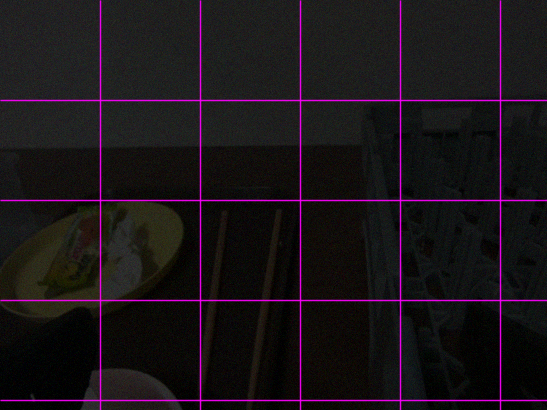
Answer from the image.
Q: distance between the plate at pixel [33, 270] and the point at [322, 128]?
Just about 43 cm.
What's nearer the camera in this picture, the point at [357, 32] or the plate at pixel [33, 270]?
The plate at pixel [33, 270] sits closer.
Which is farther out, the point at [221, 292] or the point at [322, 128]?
Farther: the point at [322, 128]
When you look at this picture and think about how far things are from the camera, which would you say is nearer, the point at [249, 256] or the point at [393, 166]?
The point at [249, 256] is the nearer one.
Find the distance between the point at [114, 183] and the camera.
Roughly 56 cm.
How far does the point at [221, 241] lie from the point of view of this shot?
Somewhere near 40 cm.
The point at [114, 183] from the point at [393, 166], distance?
Somewhere around 40 cm.
